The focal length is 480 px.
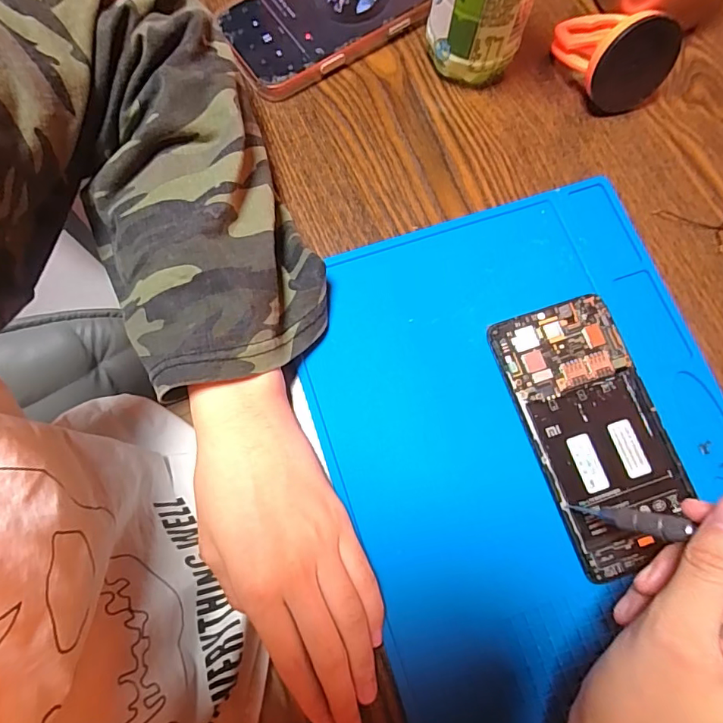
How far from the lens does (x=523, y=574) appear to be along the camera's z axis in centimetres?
25.5

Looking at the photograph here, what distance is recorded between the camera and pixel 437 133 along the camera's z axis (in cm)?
32.9

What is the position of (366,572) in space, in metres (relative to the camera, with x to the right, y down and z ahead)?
(0.002, 0.105, 0.239)

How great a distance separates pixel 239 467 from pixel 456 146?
9.86 inches

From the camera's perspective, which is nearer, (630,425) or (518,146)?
(630,425)

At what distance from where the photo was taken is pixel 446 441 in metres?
0.276

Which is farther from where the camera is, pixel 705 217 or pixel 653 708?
pixel 705 217

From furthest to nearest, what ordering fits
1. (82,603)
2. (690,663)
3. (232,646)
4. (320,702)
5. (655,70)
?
(232,646), (655,70), (82,603), (320,702), (690,663)

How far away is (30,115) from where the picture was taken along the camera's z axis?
0.221m

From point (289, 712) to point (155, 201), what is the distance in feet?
1.618

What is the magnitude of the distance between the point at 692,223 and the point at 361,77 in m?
0.241

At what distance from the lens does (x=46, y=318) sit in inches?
18.69

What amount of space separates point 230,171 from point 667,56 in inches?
11.12

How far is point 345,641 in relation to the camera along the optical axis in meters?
0.225

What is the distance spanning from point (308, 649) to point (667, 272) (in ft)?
0.983

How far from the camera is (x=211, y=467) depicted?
232mm

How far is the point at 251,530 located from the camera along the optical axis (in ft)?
0.730

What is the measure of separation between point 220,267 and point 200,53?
0.413 ft

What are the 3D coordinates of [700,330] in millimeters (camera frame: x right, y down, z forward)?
(205, -19, 299)

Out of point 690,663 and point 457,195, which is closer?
point 690,663

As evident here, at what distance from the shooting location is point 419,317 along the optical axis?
292 millimetres

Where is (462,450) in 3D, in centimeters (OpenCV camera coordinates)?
(5.7, 5.0, 27.3)

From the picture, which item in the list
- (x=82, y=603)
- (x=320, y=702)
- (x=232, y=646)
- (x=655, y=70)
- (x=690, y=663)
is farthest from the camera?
(x=232, y=646)
